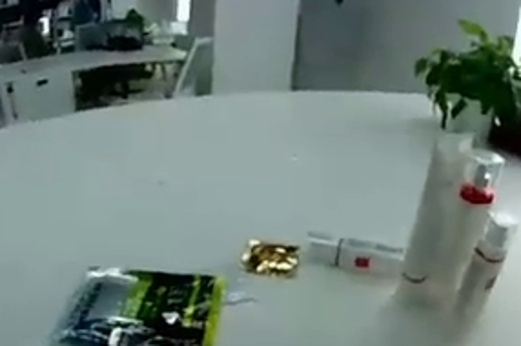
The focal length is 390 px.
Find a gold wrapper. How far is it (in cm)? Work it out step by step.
Location: (266, 259)
Endpoints: (243, 256), (297, 262)
Apparent size = √((297 − 243)² + (262 − 256)²) = 54 px
Physical size ≈ 6.5 cm
Distance from the camera = focal length × physical size ÷ apparent size = 390 × 6.5 ÷ 54 = 46.9 cm
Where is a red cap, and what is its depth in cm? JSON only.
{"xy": [472, 195], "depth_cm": 35.8}
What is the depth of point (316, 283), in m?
0.425
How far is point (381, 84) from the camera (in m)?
3.064
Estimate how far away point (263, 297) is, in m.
0.397
